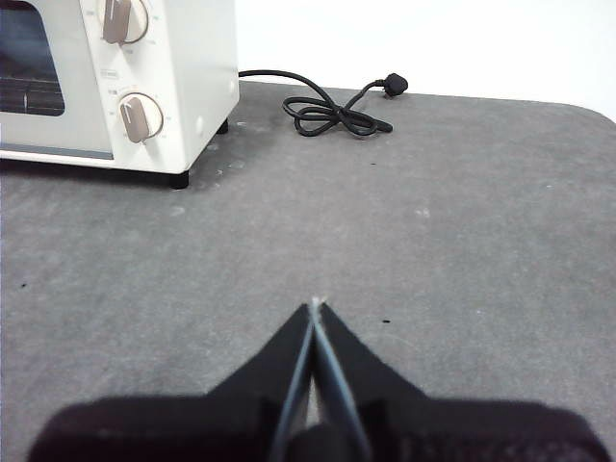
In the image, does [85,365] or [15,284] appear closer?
[85,365]

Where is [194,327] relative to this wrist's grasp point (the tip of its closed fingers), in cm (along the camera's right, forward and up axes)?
(-7.6, 14.0, -3.6)

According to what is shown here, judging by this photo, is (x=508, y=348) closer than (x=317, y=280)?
Yes

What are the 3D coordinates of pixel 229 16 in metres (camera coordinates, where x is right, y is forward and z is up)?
(-0.091, 0.460, 0.225)

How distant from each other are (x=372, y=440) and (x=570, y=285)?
322mm

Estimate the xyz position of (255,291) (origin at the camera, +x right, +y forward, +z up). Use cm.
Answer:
(-4.2, 30.5, -4.3)

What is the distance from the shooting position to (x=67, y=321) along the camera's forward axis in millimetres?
272

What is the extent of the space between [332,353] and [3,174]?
447mm

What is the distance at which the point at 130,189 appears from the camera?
1.337ft

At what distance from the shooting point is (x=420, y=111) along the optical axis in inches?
25.34

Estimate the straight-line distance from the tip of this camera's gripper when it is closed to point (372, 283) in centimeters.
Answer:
18.9

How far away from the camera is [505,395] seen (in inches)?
9.91

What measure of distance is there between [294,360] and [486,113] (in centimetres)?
65.0

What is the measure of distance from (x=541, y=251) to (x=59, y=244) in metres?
0.385

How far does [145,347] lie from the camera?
0.848ft

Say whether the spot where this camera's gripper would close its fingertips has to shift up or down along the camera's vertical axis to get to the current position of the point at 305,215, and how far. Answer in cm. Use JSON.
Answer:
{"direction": "up", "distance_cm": 3.9}

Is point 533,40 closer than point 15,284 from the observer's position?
No

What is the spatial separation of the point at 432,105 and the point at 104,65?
484 mm

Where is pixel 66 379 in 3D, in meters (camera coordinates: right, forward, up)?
(-0.136, 0.238, -0.082)

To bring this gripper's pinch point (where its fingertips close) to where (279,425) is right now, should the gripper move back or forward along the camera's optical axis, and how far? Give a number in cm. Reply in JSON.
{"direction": "back", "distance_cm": 6.2}

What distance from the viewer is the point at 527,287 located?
1.062ft

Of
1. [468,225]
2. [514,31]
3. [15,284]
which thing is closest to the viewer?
[15,284]

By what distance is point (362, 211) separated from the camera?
40.1 centimetres

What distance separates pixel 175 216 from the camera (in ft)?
1.236

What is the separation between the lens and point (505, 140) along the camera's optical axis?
56.6 cm

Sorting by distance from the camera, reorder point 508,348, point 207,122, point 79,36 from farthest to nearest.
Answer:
point 207,122, point 79,36, point 508,348

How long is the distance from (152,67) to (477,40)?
0.520 m
